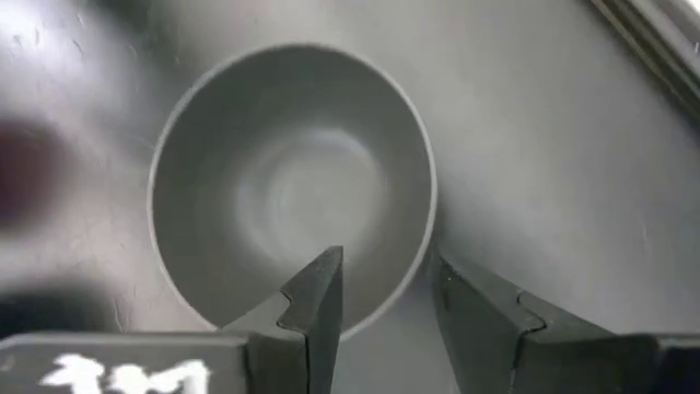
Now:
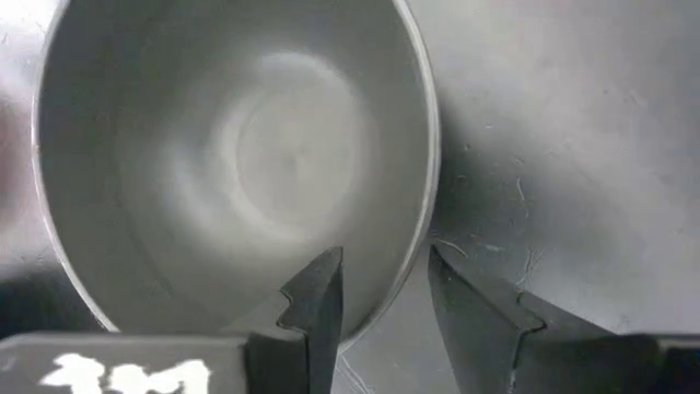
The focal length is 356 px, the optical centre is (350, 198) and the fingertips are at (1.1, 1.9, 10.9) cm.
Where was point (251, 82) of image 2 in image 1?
[299, 148]
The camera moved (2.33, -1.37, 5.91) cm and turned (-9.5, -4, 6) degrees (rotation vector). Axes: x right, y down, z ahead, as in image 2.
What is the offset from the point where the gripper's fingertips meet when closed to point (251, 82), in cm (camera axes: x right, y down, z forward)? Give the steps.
Same point in image 1: (299, 148)
Lens distortion: small
Without the rotation = (299, 148) rotated by (9.5, 4, -6) degrees = (315, 91)
Shift in x = 315 − 251 = 64 px
Pixels from centre = 315 − 350 = -35 px
Depth = (focal length × move right − pixels from centre × move ahead) / shift = (356 × 2.33 − (-35) × 5.91) / 64 = (829.48 − (-206.85)) / 64 = 1036.33 / 64 = 16.2 cm
Right of the camera = (x − centre x) × depth / focal length = (251 − 350) × 16.2 / 356 = -4.5 cm
Down from the camera = (y − centre y) × depth / focal length = (82 − 198) × 16.2 / 356 = -5.3 cm
Offset = (right, down, depth) − fingertips = (-4.5, -5.3, 16.2) − (1.1, 1.9, 10.9) = (-5.6, -7.2, 5.3) cm
Between the fingers? no
